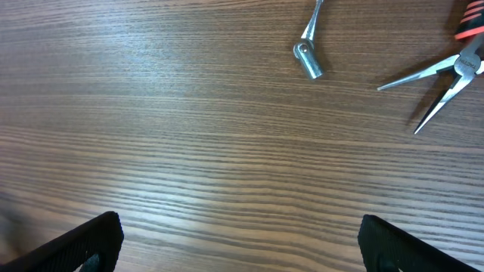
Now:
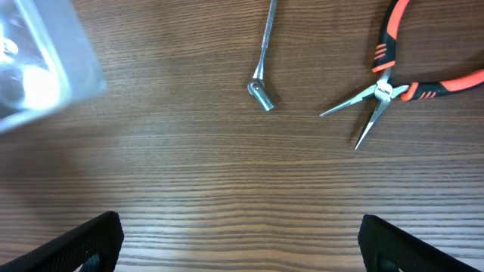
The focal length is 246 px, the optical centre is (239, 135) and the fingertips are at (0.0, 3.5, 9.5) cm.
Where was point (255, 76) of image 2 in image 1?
[305, 36]
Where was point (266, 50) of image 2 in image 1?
[322, 5]
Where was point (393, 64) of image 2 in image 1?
out of view
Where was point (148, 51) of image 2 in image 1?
[182, 0]
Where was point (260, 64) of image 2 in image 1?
[312, 22]
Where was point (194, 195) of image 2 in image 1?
[220, 166]
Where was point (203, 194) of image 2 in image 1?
[230, 167]
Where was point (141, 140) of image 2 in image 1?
[167, 102]
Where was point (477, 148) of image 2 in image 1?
out of view
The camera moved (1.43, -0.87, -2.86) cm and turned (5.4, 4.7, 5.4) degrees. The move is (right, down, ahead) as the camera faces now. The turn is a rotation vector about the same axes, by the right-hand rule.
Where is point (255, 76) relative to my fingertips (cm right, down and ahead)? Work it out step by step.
In image 1: (305, 36)
Lens distortion: small
With the camera's turn undone = (305, 36) rotated by (-5.4, -4.7, -5.4) degrees = (274, 59)
Disparity in x = 274 - 255 = 19 px
Pixels from centre = 274 - 239 = 35 px
Depth = (focal length · move right - pixels from centre · move ahead) / disparity = (246 · 1.43 - 35 · (-2.86)) / 19 = (351.78 - (-100.1)) / 19 = 451.88 / 19 = 23.8 cm
Right of the camera = (x - centre x) · depth / focal length = (255 - 239) · 23.8 / 246 = 1.5 cm
Down from the camera = (y - centre y) · depth / focal length = (76 - 135) · 23.8 / 246 = -5.7 cm
Offset = (right, down, depth) - fingertips = (1.5, -5.7, 23.8) - (0.0, 3.5, 9.5) = (1.5, -9.2, 14.3) cm
Between the fingers? no
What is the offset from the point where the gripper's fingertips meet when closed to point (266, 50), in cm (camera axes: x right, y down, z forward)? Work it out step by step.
In image 1: (322, 5)
Lens distortion: small
With the camera's turn undone = (322, 5) rotated by (-5.4, -4.7, -5.4) degrees = (286, 30)
Disparity in x = 286 - 266 = 20 px
Pixels from centre = 286 - 239 = 47 px
Depth = (focal length · move right - pixels from centre · move ahead) / disparity = (246 · 1.43 - 47 · (-2.86)) / 20 = (351.78 - (-134.42)) / 20 = 486.2 / 20 = 24.3 cm
Right of the camera = (x - centre x) · depth / focal length = (266 - 239) · 24.3 / 246 = 2.7 cm
Down from the camera = (y - centre y) · depth / focal length = (50 - 135) · 24.3 / 246 = -8.4 cm
Offset = (right, down, depth) - fingertips = (2.7, -8.4, 24.3) - (0.0, 3.5, 9.5) = (2.7, -11.9, 14.8) cm
Between the fingers? no
